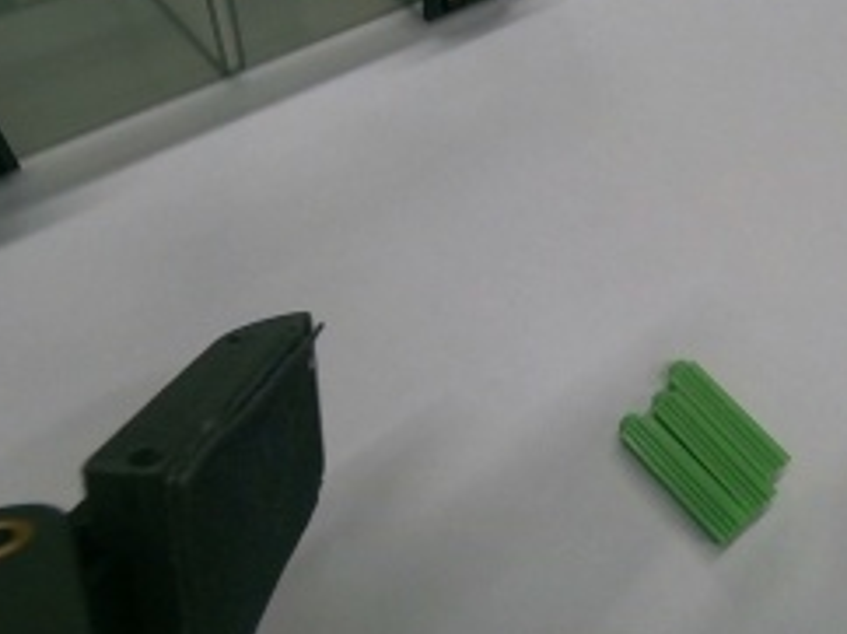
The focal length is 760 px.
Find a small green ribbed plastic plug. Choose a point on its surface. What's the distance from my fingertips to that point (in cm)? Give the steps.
Where the fingertips would meet: pixel (583, 362), depth ~ 11.4 cm
Small green ribbed plastic plug: pixel (705, 450), depth ~ 13.0 cm
Ahead = object depth - fingertip depth = 13.0 - 11.4 = 1.6 cm
Right of the fingertips ~ 2.2 cm
Down from the fingertips ~ 1.6 cm
Distance = sqrt(ahead**2 + right**2 + down**2) = sqrt(1.6**2 + 2.2**2 + 1.6**2) = 3.2 cm
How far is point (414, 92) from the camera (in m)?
0.17
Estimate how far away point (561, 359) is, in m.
0.14
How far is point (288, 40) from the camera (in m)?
0.17
